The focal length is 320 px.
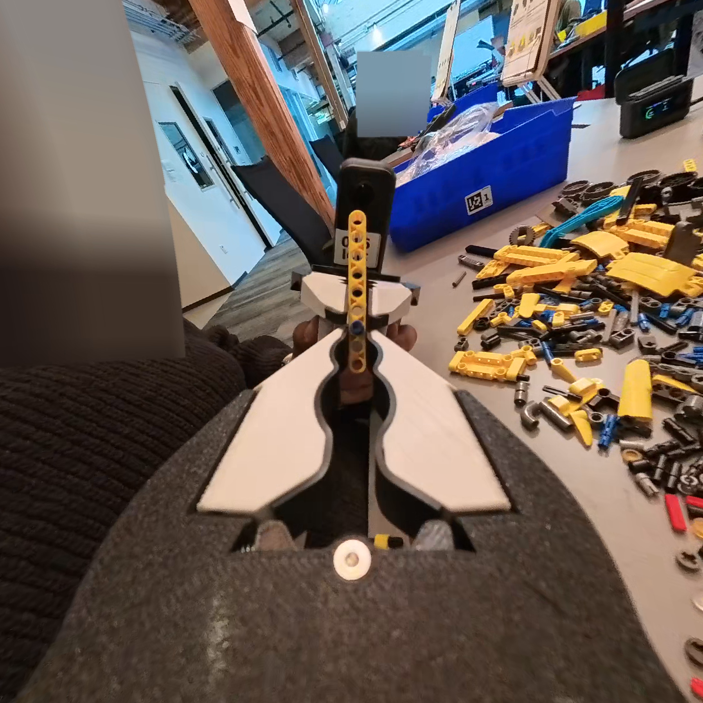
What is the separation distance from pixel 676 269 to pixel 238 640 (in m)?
0.329

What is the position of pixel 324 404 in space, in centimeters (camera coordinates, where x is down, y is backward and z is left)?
(1.6, -9.5, 0.8)

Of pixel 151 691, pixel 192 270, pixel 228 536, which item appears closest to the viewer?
pixel 151 691

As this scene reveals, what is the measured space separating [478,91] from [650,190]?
6.164 ft

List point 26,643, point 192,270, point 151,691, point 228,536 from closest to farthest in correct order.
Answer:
point 151,691
point 228,536
point 26,643
point 192,270

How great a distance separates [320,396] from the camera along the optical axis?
0.094 metres

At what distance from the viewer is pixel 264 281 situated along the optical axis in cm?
416.3

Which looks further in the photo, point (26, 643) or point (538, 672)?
point (26, 643)

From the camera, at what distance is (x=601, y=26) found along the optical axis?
283.7 centimetres

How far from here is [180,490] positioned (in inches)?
2.65

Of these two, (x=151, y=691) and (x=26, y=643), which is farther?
(x=26, y=643)

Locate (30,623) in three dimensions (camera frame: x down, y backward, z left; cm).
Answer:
(9.9, -11.5, 11.7)

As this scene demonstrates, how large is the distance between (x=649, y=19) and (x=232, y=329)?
383.9 centimetres

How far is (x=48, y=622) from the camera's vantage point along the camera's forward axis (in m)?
0.120

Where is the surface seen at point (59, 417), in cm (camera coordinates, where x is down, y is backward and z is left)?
(3.1, -15.2, 13.7)

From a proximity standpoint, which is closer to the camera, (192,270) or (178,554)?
(178,554)

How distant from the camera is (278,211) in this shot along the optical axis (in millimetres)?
1200

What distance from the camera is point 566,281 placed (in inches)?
11.42

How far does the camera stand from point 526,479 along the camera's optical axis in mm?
68

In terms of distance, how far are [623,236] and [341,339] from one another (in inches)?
13.19

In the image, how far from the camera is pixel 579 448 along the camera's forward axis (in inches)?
7.04

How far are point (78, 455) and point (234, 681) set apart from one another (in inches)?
6.16

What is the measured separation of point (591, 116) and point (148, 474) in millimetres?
1035
